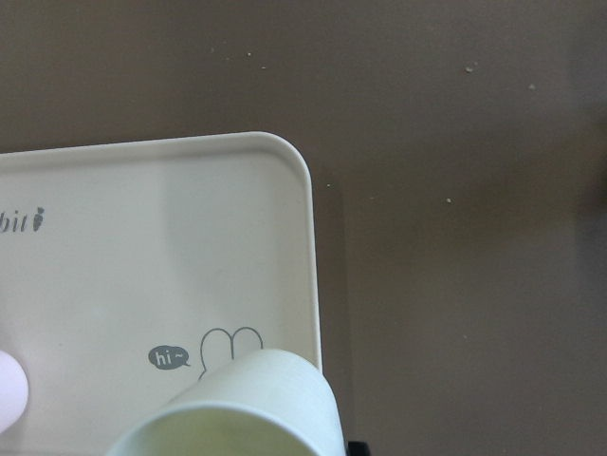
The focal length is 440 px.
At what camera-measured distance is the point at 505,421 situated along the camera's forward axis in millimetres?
257

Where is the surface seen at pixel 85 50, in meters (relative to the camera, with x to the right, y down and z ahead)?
(-0.149, -0.119, 0.298)

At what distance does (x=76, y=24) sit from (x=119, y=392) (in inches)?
9.93

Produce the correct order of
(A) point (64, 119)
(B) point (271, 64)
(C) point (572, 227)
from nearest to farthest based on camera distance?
1. (C) point (572, 227)
2. (B) point (271, 64)
3. (A) point (64, 119)

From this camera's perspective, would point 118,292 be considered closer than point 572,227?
No

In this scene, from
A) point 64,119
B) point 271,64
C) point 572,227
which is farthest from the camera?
point 64,119

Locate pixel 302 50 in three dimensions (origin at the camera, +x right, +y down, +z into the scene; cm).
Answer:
(-0.2, -10.9, 27.3)

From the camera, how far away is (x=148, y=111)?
29.1cm

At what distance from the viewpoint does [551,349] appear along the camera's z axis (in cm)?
25.2

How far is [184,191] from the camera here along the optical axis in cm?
28.6

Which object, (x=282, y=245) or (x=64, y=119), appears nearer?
(x=282, y=245)

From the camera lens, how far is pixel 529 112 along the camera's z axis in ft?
0.825

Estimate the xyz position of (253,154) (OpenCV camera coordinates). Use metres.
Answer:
(-0.032, -0.045, 0.277)

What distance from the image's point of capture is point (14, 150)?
0.308 meters

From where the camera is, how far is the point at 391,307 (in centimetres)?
26.7

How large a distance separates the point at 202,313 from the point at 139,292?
1.80 inches

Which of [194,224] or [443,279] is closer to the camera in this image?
[443,279]

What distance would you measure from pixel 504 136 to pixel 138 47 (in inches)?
9.38

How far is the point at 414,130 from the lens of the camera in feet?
0.861

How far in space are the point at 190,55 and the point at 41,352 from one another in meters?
0.229

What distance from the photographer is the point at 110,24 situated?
11.58 inches

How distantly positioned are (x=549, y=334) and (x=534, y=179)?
9.0cm
